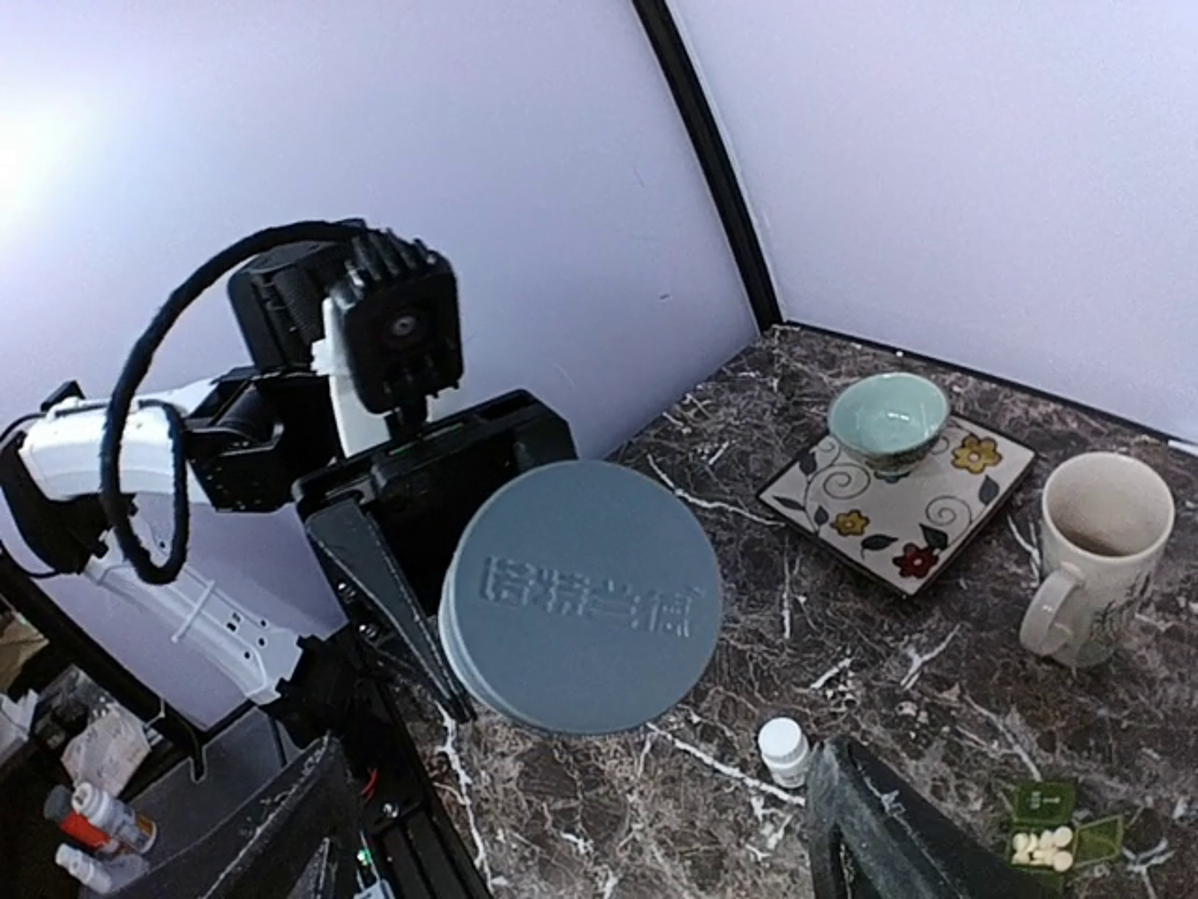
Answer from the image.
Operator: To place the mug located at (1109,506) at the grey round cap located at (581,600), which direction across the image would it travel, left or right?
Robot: left
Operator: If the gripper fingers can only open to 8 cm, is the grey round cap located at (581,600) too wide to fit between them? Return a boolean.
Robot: false
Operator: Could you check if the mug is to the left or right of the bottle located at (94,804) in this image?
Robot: right
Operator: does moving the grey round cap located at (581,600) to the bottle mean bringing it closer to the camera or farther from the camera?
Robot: farther
